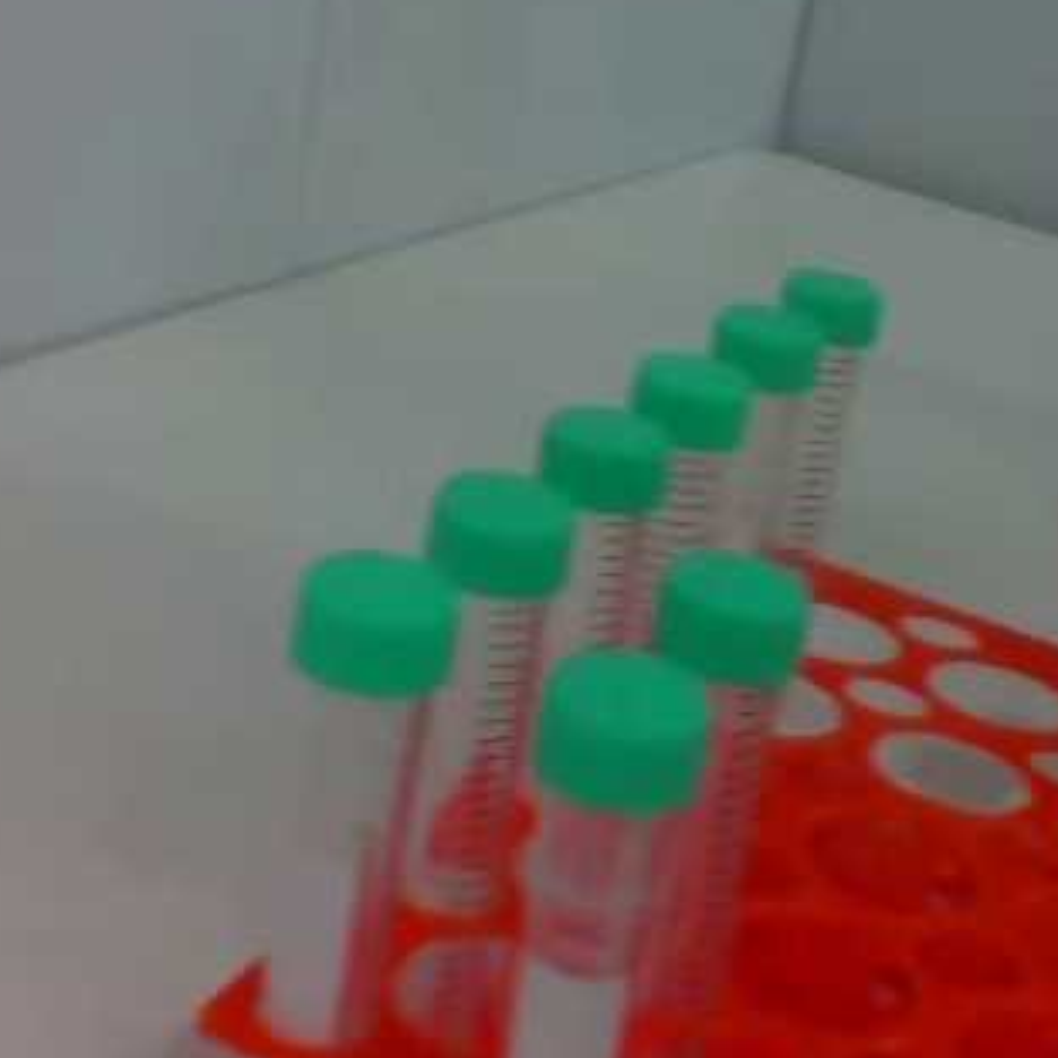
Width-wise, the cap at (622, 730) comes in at 0.8 inches.
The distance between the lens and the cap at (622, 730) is 9.6 inches.
